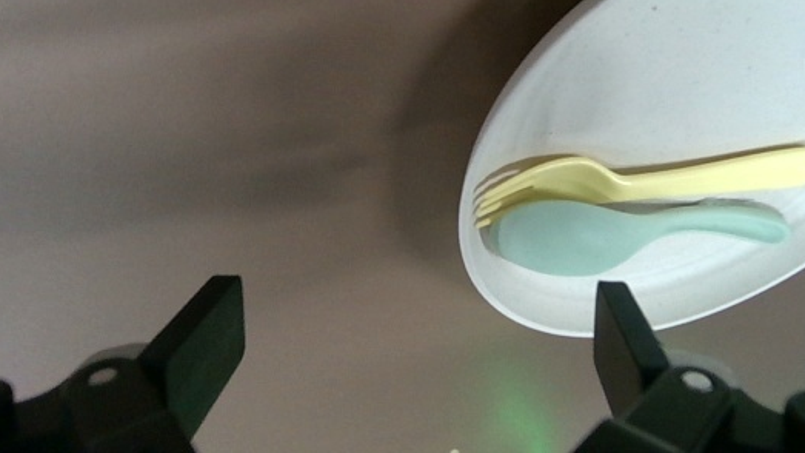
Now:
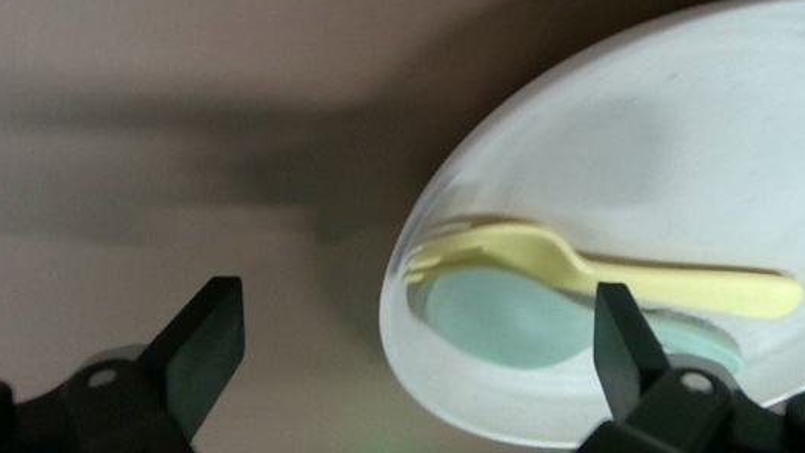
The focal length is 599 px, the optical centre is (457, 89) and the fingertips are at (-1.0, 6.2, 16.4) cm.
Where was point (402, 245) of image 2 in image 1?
[466, 200]
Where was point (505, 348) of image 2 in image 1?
[572, 262]
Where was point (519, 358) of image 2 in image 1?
[586, 267]
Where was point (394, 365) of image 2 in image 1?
[485, 295]
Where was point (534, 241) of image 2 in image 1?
[575, 170]
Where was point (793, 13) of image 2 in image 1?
out of view
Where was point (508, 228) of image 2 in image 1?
[551, 165]
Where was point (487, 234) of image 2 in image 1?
[534, 174]
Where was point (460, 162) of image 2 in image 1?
[496, 123]
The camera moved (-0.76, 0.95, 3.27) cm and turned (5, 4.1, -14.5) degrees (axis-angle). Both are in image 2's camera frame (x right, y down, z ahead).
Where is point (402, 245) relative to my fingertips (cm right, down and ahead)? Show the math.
Same point in image 1: (466, 200)
Lens distortion: small
Corrected for the turn = (466, 200) rotated by (-5, -4.1, 14.5) degrees = (388, 248)
Shift in x = 388 - 402 = -14 px
Pixels from centre = 388 - 457 = -69 px
Depth = (focal length * move right - pixels from centre * move ahead) / shift = (599 * (-0.76) - (-69) * 3.27) / (-14) = (-455.24 - (-225.63)) / (-14) = -229.61 / (-14) = 16.4 cm
Right of the camera = (x - centre x) * depth / focal length = (402 - 457) * 16.4 / 599 = -1.5 cm
Down from the camera = (y - centre y) * depth / focal length = (245 - 89) * 16.4 / 599 = 4.3 cm
From the fingertips = (right, down, depth) - fingertips = (-1.5, 4.3, 16.4) - (-1.0, 6.2, 16.4) = (-0.5, -1.9, 0.0) cm
Between the fingers? no
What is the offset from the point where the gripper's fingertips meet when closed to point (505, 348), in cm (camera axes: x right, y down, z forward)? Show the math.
Same point in image 1: (572, 262)
Lens distortion: small
Corrected for the turn = (572, 262) rotated by (-5, -4.1, 14.5) degrees = (477, 337)
Shift in x = 477 - 505 = -28 px
Pixels from centre = 477 - 457 = 20 px
Depth = (focal length * move right - pixels from centre * move ahead) / shift = (599 * (-0.76) - 20 * 3.27) / (-28) = (-455.24 - 65.4) / (-28) = -520.64 / (-28) = 18.6 cm
Right of the camera = (x - centre x) * depth / focal length = (505 - 457) * 18.6 / 599 = 1.5 cm
Down from the camera = (y - centre y) * depth / focal length = (348 - 89) * 18.6 / 599 = 8.0 cm
From the fingertips = (right, down, depth) - fingertips = (1.5, 8.0, 18.6) - (-1.0, 6.2, 16.4) = (2.5, 1.8, 2.2) cm
Between the fingers? no
